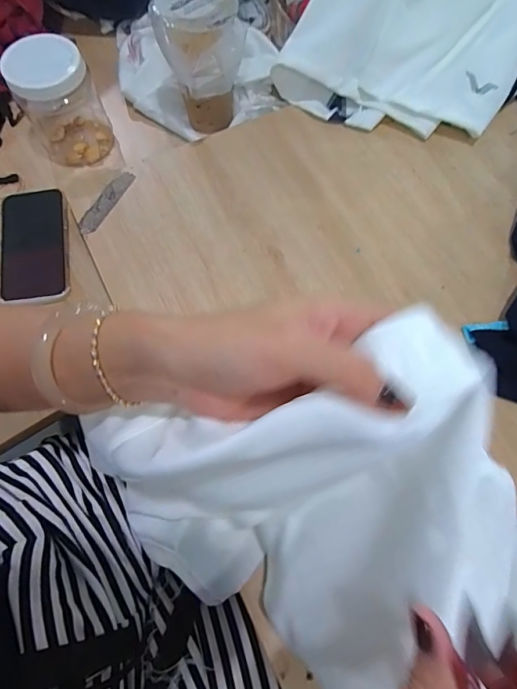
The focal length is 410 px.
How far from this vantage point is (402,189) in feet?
1.69

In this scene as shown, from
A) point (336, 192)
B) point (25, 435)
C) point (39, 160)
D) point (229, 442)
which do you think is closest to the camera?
point (229, 442)

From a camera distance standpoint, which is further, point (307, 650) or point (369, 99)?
point (369, 99)

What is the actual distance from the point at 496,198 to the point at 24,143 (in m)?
0.65

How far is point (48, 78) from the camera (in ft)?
1.53

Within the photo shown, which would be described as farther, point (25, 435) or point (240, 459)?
point (25, 435)

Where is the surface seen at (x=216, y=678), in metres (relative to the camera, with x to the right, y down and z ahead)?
(-0.038, 0.305, 0.386)

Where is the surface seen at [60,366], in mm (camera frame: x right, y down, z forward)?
(-113, 12, 240)

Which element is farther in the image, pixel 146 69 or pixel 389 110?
pixel 146 69

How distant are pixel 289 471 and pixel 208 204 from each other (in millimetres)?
379

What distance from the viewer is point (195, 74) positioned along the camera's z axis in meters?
0.45

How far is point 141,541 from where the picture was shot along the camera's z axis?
16.44 inches

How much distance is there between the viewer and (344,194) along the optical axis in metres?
0.51

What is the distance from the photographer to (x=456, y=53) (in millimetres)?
521

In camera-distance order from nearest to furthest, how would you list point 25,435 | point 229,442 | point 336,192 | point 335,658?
point 229,442 < point 335,658 < point 25,435 < point 336,192

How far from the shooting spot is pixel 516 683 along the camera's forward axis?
0.15 metres

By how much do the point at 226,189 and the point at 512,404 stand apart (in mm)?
408

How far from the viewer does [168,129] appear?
612mm

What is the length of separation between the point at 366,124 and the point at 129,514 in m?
0.56

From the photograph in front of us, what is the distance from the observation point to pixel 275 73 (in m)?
0.54

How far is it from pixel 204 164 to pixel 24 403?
37.9 centimetres

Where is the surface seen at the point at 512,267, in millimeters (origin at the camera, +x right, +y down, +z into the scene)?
(301, -92, 478)

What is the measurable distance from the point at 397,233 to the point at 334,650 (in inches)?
16.58
